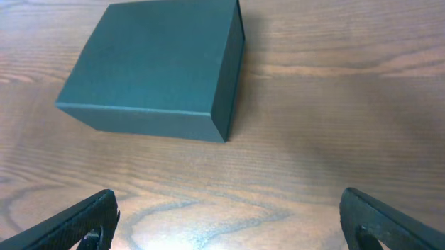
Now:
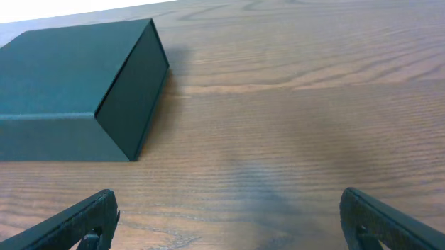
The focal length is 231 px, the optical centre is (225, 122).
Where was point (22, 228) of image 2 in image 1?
[146, 189]
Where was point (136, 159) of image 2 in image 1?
[228, 140]
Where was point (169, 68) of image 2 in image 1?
[245, 41]
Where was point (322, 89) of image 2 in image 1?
[413, 78]
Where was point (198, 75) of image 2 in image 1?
[277, 52]
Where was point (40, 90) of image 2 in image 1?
[152, 82]
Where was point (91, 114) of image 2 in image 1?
[208, 114]
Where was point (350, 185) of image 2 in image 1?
[434, 185]
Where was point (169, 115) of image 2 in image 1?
[252, 96]
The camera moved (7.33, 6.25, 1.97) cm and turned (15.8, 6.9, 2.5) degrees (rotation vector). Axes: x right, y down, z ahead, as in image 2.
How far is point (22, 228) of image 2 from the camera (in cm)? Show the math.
In image 1: (146, 189)
Lens distortion: small
Corrected for the turn = (146, 189) rotated by (-15.8, -6.9, -2.5) degrees = (105, 278)
Shift in x = 105 - 22 = 83 px
Pixels from centre = 105 - 225 = -120 px
Depth = (focal length * move right - pixels from centre * move ahead) / shift = (231 * 7.33 - (-120) * 1.97) / 83 = (1693.23 - (-236.4)) / 83 = 1929.63 / 83 = 23.2 cm
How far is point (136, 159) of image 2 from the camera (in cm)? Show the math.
In image 1: (228, 140)
Lens distortion: small
Corrected for the turn = (228, 140) rotated by (-15.8, -6.9, -2.5) degrees = (202, 208)
Shift in x = 202 - 136 = 66 px
Pixels from centre = 202 - 225 = -23 px
Depth = (focal length * move right - pixels from centre * move ahead) / shift = (231 * 7.33 - (-23) * 1.97) / 66 = (1693.23 - (-45.31)) / 66 = 1738.54 / 66 = 26.3 cm
